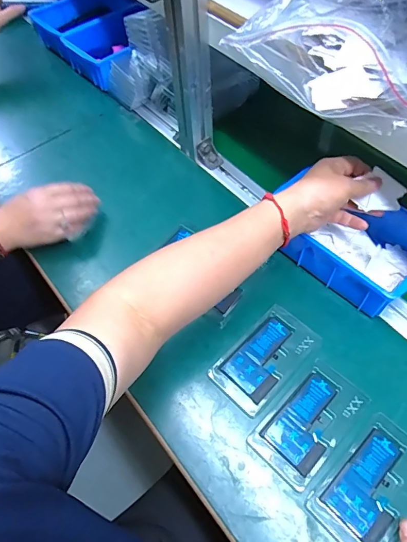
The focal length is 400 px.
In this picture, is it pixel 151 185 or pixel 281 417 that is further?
pixel 151 185

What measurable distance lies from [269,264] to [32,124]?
1.993ft

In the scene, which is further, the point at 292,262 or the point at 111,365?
the point at 292,262

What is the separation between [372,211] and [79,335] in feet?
1.20

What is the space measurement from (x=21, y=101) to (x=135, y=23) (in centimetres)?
38.3

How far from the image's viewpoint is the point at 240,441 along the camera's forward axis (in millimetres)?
436

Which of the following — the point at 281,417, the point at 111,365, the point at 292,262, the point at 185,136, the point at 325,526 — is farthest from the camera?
the point at 185,136

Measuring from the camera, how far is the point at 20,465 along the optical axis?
0.718 feet

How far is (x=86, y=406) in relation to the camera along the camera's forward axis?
0.956 ft

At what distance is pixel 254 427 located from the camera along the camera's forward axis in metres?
0.44

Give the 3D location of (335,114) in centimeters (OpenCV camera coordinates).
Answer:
(11.9, -14.2, 36.6)

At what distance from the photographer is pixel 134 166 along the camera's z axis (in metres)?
0.68

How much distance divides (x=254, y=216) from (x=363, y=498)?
30.1 cm

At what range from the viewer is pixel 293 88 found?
1.212ft

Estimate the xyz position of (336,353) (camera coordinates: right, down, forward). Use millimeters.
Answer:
(157, 97, 477)

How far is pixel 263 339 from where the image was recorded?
491 millimetres

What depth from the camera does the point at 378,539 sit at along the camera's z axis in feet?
1.25

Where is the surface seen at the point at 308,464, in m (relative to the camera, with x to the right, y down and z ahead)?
(0.108, 0.200, 0.418)

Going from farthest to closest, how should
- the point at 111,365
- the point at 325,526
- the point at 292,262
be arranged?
the point at 292,262
the point at 325,526
the point at 111,365

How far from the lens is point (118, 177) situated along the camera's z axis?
66.7 centimetres

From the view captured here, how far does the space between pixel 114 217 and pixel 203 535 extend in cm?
48.0

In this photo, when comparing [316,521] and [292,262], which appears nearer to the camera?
[316,521]

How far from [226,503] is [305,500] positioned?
0.258ft
